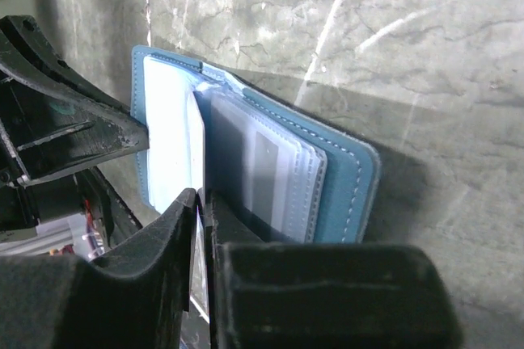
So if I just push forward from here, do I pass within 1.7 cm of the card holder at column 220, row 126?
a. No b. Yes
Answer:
a.
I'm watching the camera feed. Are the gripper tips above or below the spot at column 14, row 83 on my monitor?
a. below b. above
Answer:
a.
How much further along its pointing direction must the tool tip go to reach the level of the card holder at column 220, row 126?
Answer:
1.4 cm.
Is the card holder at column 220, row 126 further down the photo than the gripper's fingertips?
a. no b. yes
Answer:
a.
